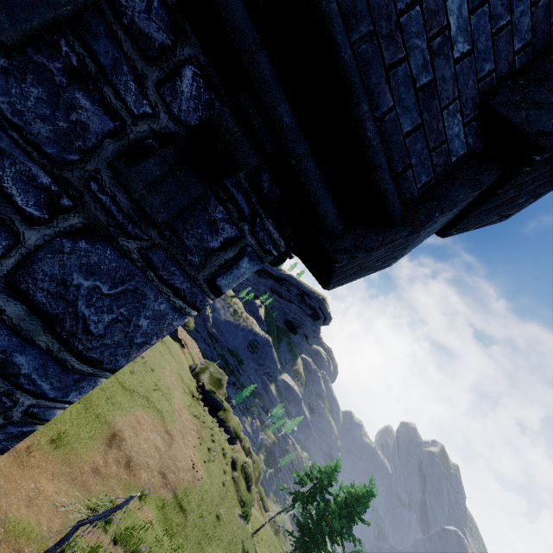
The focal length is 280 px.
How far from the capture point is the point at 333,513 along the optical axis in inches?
1085

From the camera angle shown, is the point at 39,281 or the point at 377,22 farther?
the point at 39,281

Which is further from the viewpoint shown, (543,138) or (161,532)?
(161,532)

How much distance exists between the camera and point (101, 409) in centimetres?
2075

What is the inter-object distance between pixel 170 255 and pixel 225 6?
4.52ft

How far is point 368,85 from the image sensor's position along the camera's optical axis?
1513 mm

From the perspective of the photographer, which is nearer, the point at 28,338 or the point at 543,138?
the point at 543,138

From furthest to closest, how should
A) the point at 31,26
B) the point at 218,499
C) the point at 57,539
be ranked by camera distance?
the point at 218,499
the point at 57,539
the point at 31,26

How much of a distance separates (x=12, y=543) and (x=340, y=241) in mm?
17005

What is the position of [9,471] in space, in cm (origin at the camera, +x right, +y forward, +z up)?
(-1198, 1238, -873)

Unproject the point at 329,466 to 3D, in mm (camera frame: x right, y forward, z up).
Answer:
(6027, 31359, -21511)

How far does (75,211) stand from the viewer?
1.67 m

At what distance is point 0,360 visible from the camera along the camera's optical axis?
1816mm

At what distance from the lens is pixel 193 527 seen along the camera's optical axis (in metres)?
22.5

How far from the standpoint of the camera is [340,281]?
7.93 feet

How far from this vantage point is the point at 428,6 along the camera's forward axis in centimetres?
147

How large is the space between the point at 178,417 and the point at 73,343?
120 ft

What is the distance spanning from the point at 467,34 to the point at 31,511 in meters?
19.4

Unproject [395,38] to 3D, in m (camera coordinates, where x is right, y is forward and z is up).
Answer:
(0.63, 1.47, 1.27)

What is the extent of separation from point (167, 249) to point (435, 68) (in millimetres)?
2001

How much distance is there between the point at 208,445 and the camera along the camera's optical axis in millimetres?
33875

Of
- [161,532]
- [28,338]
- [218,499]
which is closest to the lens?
[28,338]

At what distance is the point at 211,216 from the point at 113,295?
2.84 ft
